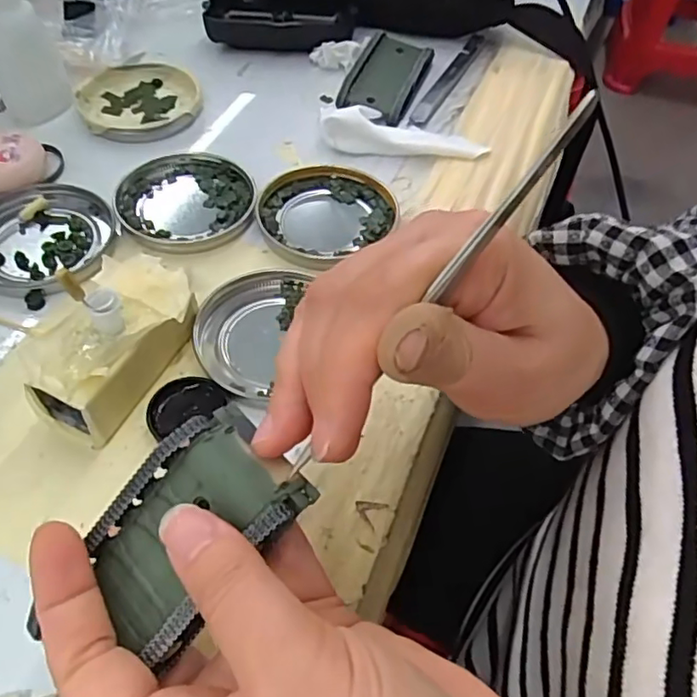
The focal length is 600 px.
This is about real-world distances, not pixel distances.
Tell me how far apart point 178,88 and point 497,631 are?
0.40 m

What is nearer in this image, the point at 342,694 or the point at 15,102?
the point at 342,694

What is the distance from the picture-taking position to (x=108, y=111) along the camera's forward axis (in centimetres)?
40.6

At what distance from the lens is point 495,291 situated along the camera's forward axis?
0.18m

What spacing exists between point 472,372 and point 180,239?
0.721 ft

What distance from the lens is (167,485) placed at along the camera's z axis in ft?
0.59

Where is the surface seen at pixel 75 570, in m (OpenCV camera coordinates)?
(-0.079, 0.064, 0.168)

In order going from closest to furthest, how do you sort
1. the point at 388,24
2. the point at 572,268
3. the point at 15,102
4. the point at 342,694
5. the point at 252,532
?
the point at 342,694, the point at 252,532, the point at 572,268, the point at 15,102, the point at 388,24

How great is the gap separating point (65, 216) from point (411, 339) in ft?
0.90

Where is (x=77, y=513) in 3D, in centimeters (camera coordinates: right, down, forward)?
(-10.9, 6.6, 23.5)

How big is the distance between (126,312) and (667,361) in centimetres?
21.2

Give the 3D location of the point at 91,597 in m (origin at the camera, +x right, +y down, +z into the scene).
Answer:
(-0.073, 0.071, 0.167)

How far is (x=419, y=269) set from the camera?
163mm

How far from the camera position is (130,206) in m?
0.34

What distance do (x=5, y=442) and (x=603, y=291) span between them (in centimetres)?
25.3

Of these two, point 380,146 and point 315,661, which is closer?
point 315,661

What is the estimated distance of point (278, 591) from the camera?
140 millimetres

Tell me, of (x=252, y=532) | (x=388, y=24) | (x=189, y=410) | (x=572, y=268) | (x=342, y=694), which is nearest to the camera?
(x=342, y=694)

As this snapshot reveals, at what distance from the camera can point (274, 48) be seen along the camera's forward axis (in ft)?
1.52

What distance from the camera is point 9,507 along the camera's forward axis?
0.23 m

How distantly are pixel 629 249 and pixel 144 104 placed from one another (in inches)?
13.15

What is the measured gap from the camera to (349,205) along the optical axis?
0.36 metres

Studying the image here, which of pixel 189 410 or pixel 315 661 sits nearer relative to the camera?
pixel 315 661
